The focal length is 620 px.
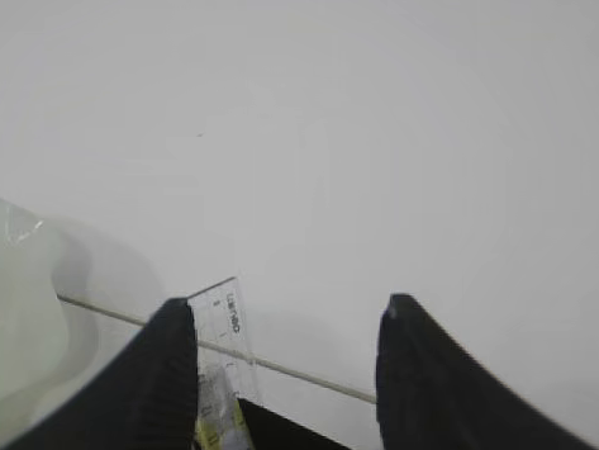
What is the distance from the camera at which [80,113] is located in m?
0.49

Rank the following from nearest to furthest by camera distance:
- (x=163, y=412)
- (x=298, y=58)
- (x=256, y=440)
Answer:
(x=163, y=412)
(x=256, y=440)
(x=298, y=58)

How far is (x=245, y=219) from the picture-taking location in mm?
406

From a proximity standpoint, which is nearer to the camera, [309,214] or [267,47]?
[309,214]

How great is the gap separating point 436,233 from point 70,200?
0.24 metres

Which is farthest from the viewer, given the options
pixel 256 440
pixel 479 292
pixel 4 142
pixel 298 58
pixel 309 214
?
pixel 298 58

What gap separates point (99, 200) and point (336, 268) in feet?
0.56

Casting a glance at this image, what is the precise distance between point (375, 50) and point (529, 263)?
0.869 ft

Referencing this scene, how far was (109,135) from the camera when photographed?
0.47 metres

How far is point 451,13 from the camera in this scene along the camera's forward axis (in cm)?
60.1

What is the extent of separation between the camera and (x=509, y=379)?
32.1 centimetres

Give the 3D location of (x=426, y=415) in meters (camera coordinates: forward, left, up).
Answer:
(0.090, -0.018, -0.027)

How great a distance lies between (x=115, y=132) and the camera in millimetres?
476

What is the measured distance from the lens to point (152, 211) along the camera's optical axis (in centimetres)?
41.3

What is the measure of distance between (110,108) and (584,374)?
0.39 meters

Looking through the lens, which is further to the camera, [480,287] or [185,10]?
[185,10]

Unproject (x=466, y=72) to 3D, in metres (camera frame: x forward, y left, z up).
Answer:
(0.524, -0.142, 0.129)

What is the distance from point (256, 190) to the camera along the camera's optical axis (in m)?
0.43

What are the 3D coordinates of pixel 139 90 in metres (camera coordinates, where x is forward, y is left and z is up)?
(0.517, 0.135, 0.113)

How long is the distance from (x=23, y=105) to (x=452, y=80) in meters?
0.36

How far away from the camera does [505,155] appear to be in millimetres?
445

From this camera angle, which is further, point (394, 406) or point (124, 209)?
point (124, 209)

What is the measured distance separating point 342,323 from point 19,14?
1.623ft
